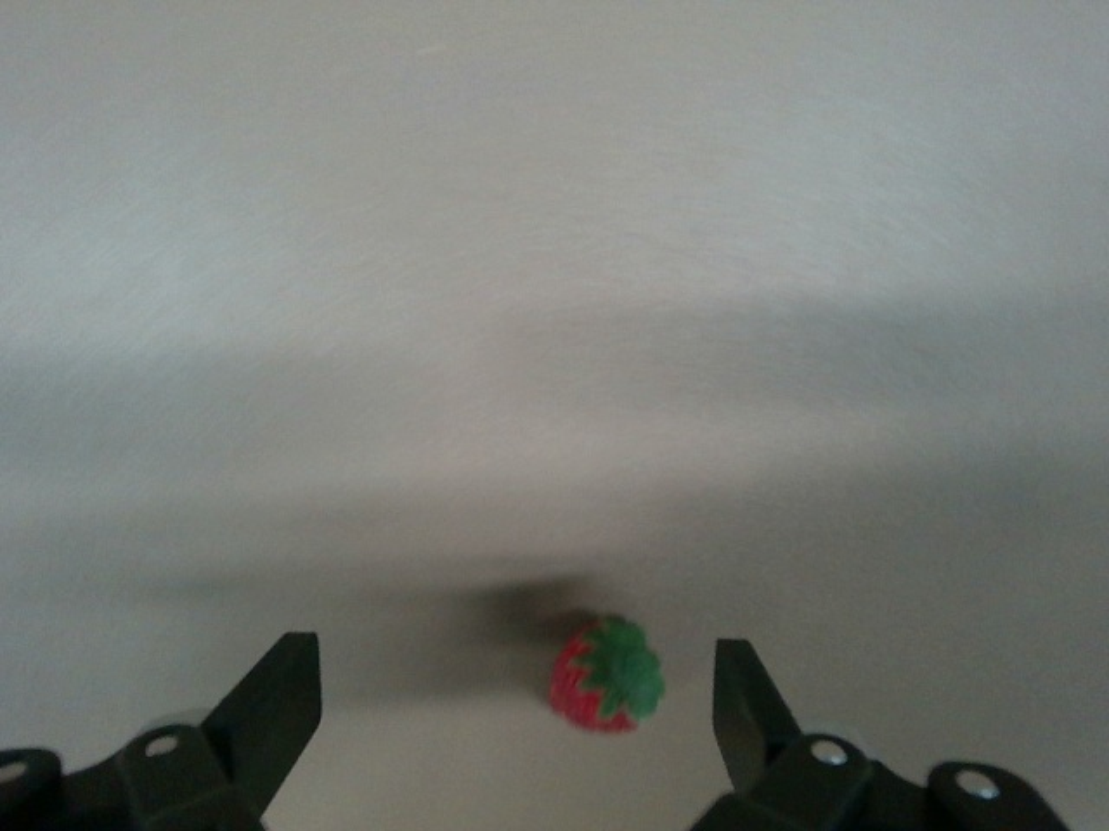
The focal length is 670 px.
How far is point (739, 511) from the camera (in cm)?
19.9
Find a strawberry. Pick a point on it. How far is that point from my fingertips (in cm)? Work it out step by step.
Where the fingertips would meet: pixel (517, 676), depth ≈ 16.4 cm
Strawberry: pixel (607, 682), depth ≈ 18.0 cm
Ahead = object depth − fingertip depth = 18.0 − 16.4 = 1.6 cm
Right of the fingertips ≈ 2.3 cm
Down from the fingertips ≈ 0.8 cm
Straight-line distance = √(ahead² + right² + down²) = √(1.6² + 2.3² + 0.8²) = 2.9 cm
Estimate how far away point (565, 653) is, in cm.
19.1
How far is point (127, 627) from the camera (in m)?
0.19
